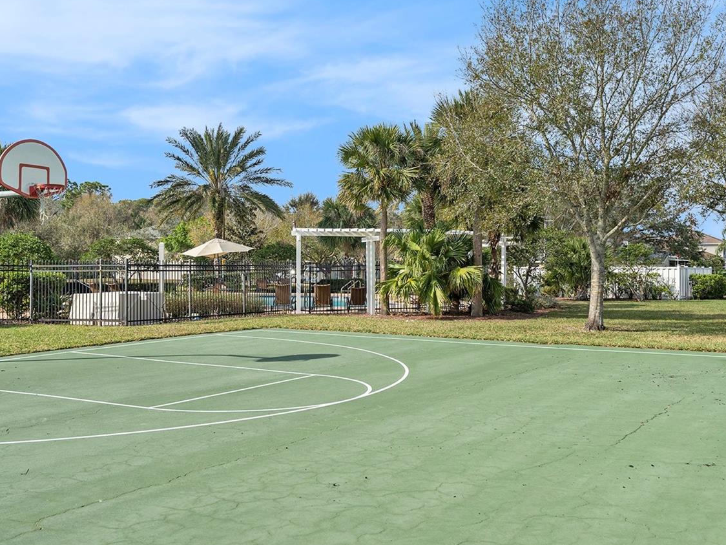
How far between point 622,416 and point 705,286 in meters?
35.1

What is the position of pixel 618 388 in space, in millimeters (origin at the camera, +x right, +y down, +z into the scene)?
(3708, 1686, 10996)

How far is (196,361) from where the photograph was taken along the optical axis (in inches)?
568

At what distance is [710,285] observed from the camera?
134 feet

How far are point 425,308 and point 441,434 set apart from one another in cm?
1961

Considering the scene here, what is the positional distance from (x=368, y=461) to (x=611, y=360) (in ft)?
28.5

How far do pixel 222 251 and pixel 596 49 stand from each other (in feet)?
53.9

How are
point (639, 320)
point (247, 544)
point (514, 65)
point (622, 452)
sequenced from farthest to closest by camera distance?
point (639, 320) > point (514, 65) > point (622, 452) > point (247, 544)

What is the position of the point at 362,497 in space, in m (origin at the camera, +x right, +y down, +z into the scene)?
(-0.01, 1.73, 5.91)

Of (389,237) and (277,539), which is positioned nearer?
(277,539)

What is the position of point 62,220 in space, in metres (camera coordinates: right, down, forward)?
(-20.71, -3.62, 53.18)

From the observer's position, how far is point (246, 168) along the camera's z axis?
1437 inches

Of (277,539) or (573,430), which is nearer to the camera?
(277,539)

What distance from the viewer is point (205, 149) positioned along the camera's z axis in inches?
1406

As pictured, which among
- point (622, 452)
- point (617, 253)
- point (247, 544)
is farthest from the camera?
point (617, 253)

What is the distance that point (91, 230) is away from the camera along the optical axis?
5273 centimetres

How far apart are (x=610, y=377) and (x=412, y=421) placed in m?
4.72

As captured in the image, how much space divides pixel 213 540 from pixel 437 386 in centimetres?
672

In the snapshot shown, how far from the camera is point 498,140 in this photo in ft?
64.9

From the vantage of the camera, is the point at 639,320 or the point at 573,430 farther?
the point at 639,320

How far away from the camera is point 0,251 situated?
27.6 metres

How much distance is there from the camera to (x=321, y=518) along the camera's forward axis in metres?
5.43

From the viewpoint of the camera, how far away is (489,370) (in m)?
13.1
